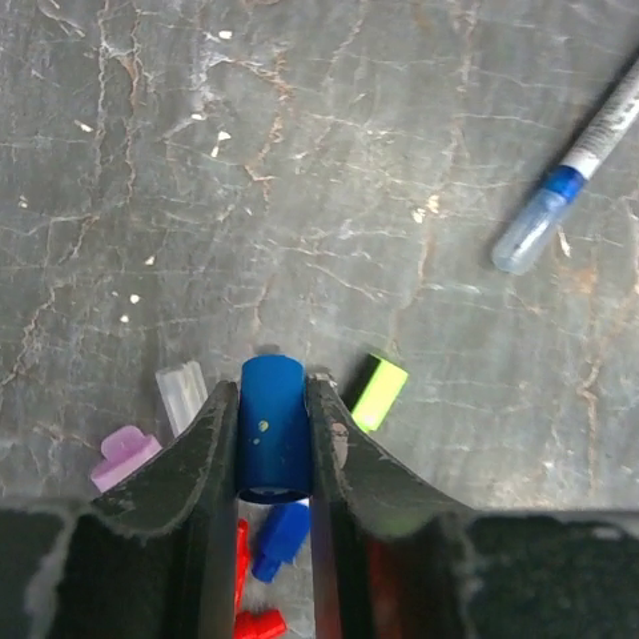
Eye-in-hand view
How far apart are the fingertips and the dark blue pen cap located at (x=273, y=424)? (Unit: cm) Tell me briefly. Looks like 2.7 cm.
